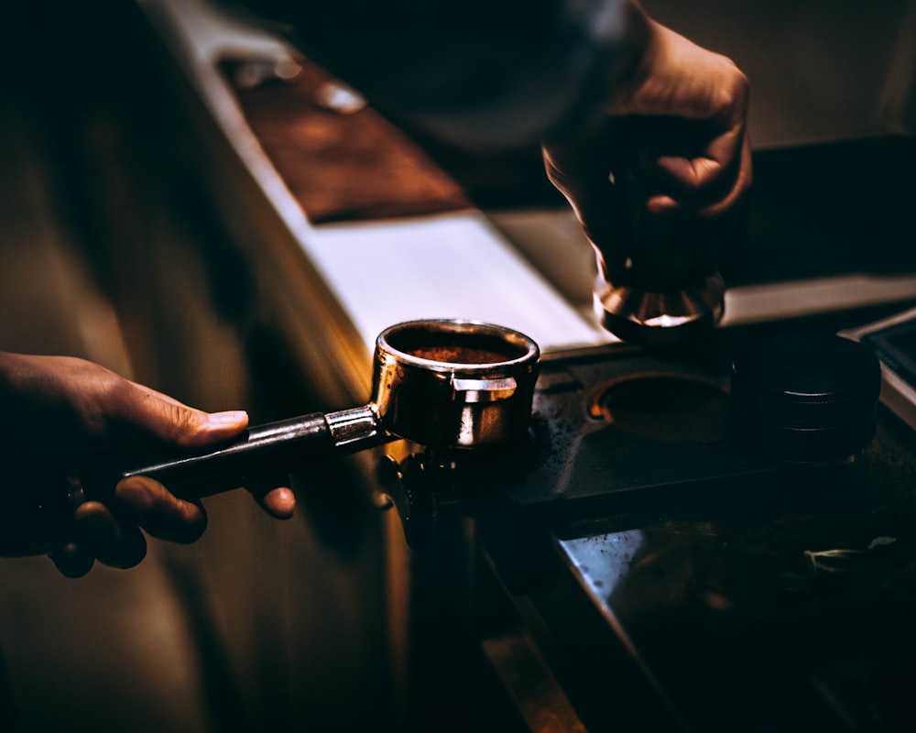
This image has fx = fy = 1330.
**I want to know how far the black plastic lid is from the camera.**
about 562 mm

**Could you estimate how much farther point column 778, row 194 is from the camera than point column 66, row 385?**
about 134 mm

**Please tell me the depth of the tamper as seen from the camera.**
about 608 mm

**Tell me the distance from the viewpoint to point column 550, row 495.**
about 554 mm

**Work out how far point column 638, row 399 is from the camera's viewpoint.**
about 635 mm

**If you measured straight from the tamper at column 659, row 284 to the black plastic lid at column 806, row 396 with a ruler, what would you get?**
about 87 mm

